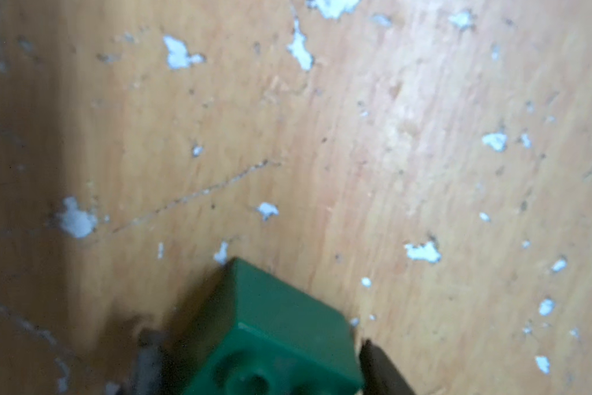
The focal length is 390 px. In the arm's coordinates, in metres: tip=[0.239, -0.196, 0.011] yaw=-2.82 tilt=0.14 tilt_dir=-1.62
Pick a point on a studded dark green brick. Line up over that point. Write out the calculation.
Studded dark green brick: at (263, 380)
Where the gripper would land: (256, 365)
Offset right in the picture ≈ 0.001 m
Offset up in the picture ≈ 0.011 m, after correcting for the viewing angle (in raw pixels, the point is below the landing spot)
Picture right, in the arm's axes = (cos(yaw), sin(yaw)) = (cos(-2.82), sin(-2.82)) = (-0.949, -0.316)
Picture up, in the arm's axes = (-sin(yaw), cos(yaw)) = (0.316, -0.949)
Move = offset right * picture right + offset up * picture up = 0.001 * (-0.949, -0.316) + 0.011 * (0.316, -0.949) = (0.003, -0.011) m
Goal = tip + move = (0.239, -0.196) + (0.003, -0.011) = (0.242, -0.207) m
Length of the move = sqrt(0.003^2 + (-0.011)^2) = 0.011 m
Lined up already (within 0.02 m)? 0.011 < 0.02, so yes
